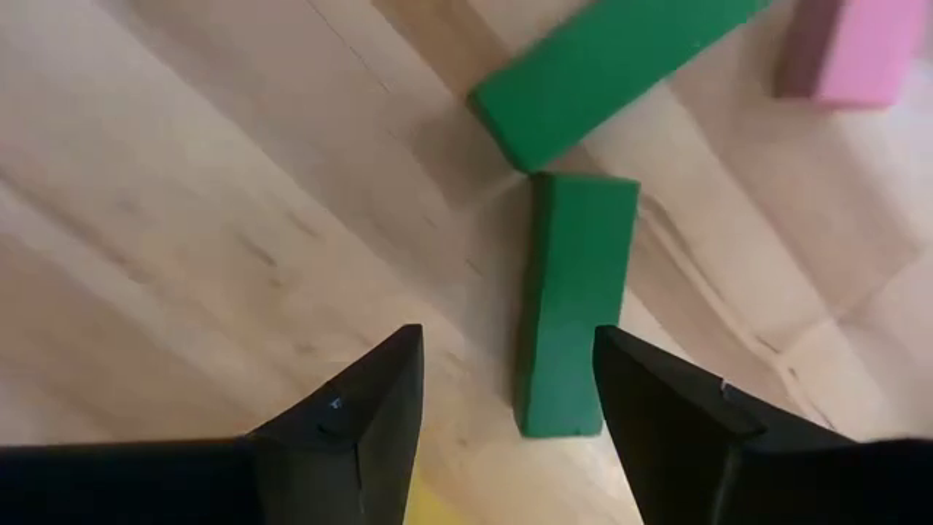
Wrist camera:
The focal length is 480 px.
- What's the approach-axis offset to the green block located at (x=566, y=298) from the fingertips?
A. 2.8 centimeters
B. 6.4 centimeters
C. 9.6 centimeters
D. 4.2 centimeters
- A
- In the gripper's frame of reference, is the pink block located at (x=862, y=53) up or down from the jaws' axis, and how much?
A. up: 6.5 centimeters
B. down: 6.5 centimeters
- A
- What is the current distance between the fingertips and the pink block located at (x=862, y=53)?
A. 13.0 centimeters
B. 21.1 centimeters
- A
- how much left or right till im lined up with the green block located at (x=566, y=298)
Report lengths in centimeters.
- Right: 1.5 centimeters
